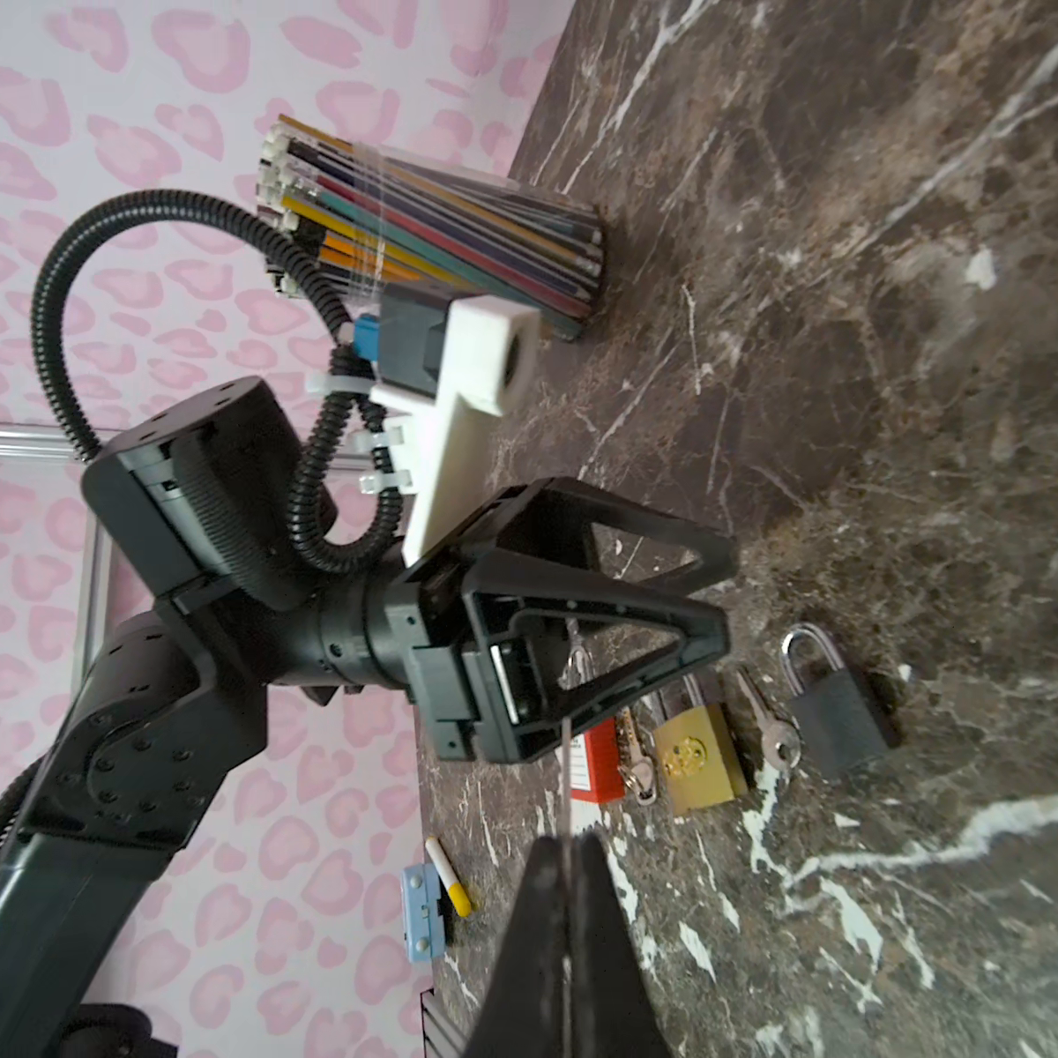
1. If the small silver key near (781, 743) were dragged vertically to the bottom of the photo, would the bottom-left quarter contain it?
no
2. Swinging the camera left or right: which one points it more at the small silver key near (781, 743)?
right
